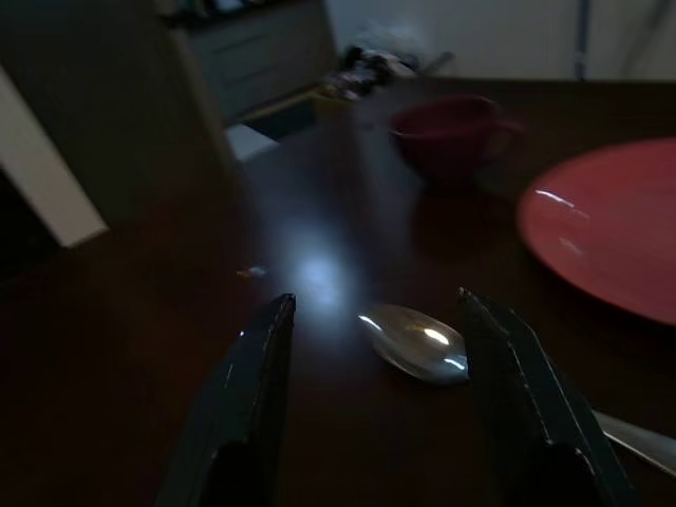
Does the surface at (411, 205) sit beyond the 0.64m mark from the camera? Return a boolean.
False

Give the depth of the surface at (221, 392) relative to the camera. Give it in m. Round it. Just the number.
0.07

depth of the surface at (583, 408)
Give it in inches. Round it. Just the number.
3

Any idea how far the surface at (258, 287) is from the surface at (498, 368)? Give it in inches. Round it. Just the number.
11

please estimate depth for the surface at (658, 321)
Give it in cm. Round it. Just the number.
21

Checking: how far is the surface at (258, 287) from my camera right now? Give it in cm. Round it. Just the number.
34

